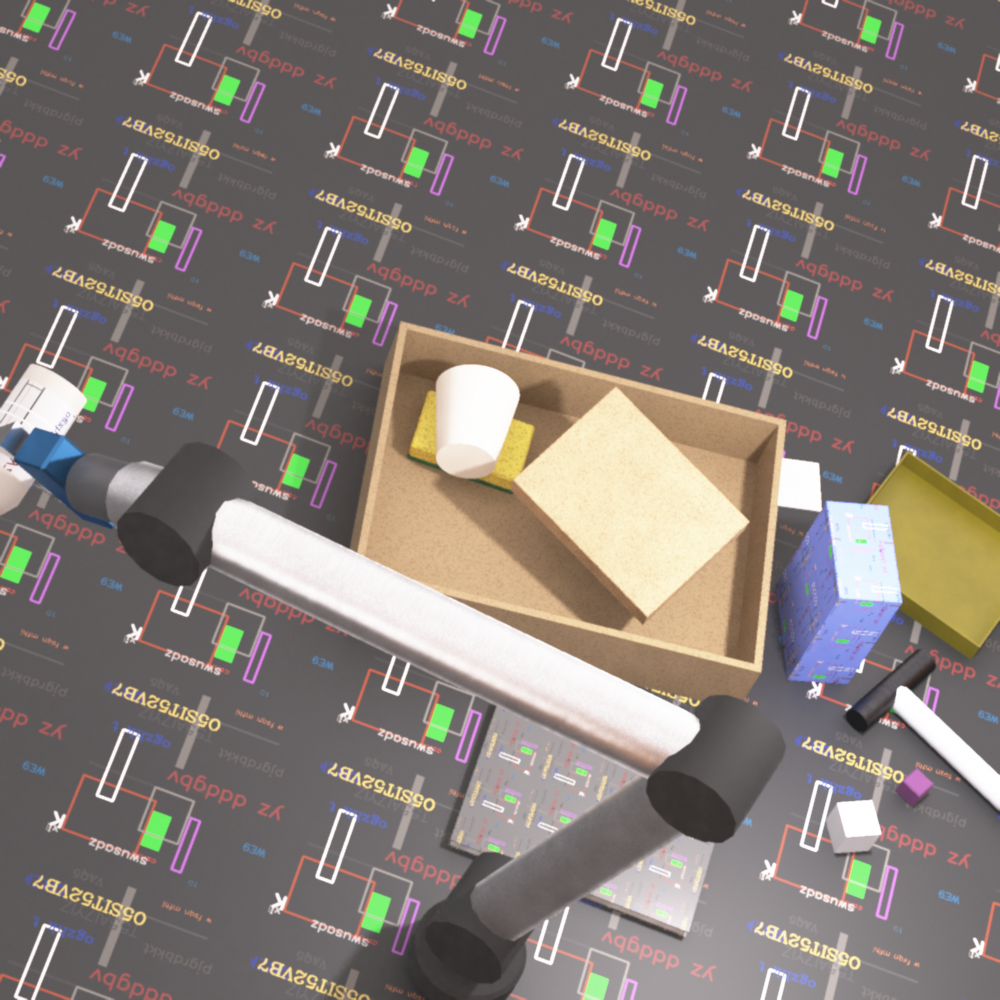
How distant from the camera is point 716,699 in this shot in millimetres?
2577

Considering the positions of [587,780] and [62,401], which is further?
[587,780]

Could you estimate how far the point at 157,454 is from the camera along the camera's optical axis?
3.200 m

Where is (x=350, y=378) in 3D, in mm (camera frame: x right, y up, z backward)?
(-149, 121, -3304)

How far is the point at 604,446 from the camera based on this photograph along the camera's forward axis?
3.183m

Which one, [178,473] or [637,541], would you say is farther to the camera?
[637,541]

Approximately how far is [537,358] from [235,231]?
34.6cm

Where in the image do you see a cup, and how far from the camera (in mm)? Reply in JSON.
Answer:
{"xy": [472, 419], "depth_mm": 3217}

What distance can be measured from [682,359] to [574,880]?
83.6 centimetres

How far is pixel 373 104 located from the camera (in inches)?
137.93

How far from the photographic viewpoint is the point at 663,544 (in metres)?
3.161

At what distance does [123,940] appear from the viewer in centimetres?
291.7

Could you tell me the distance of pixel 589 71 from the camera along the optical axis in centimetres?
360.3

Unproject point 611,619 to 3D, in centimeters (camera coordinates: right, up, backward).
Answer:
(10.9, -11.6, -322.1)

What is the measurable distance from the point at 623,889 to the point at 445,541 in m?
0.399

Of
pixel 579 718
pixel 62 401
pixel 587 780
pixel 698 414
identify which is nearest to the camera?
pixel 579 718

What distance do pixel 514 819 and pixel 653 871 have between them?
13.8 cm

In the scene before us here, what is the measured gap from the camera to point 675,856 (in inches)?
121.43
